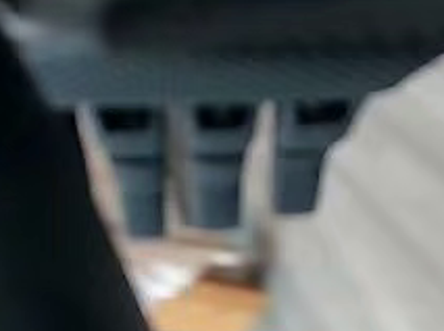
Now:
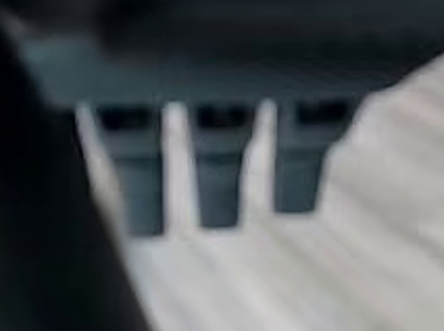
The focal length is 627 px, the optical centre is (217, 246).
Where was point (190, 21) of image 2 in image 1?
on the gripper
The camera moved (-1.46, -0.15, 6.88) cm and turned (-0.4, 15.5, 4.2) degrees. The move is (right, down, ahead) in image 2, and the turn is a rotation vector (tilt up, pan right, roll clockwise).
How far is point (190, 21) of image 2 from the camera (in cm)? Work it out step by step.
Same point in image 1: it moves with the camera, so can't triangulate
Depth by eye ≈ 7.4 cm
